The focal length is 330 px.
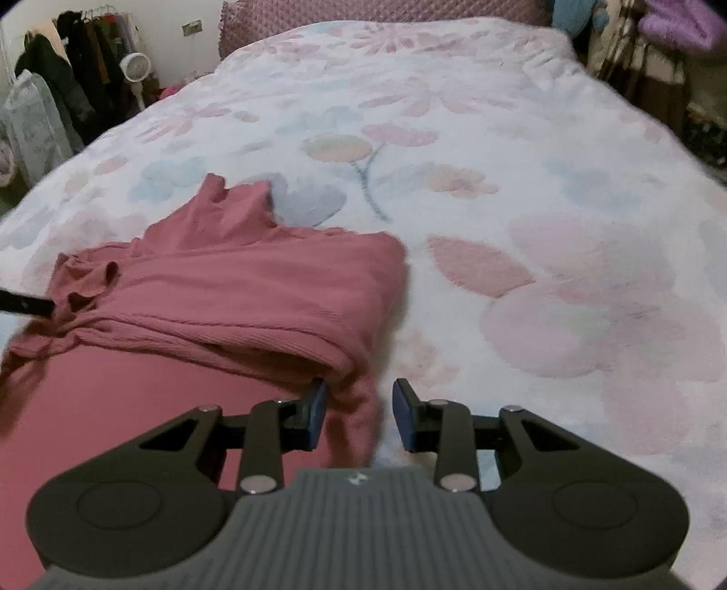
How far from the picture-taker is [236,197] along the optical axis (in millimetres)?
346

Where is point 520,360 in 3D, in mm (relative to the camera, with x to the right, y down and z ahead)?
(101, 32, 196)

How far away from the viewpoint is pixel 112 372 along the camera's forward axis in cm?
19.6

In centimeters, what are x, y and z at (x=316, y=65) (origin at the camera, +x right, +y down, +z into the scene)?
(-15.3, -88.5, 100.6)

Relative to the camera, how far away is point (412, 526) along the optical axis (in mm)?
49

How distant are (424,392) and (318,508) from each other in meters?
0.142

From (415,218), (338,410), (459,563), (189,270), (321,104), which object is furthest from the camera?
(321,104)

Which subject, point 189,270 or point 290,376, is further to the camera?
point 189,270

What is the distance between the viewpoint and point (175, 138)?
58.9cm

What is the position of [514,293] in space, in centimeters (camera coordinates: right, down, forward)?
(11.2, -1.1, 23.0)

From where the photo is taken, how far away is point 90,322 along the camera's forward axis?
0.727 ft

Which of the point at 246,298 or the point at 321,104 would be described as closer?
the point at 246,298

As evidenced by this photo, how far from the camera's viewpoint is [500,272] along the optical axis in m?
0.247

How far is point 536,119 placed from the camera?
47.5 centimetres

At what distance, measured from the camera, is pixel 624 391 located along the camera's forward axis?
0.168 meters

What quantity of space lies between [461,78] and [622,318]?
0.772 meters

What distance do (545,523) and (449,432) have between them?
0.121 feet

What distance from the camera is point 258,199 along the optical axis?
324mm

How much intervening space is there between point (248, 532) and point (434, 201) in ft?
1.052

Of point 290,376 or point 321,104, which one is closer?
point 290,376

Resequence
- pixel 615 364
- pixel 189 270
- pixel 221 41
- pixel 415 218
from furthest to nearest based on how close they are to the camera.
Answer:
1. pixel 221 41
2. pixel 415 218
3. pixel 189 270
4. pixel 615 364

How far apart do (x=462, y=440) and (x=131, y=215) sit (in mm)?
479

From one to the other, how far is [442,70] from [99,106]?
82.40 inches
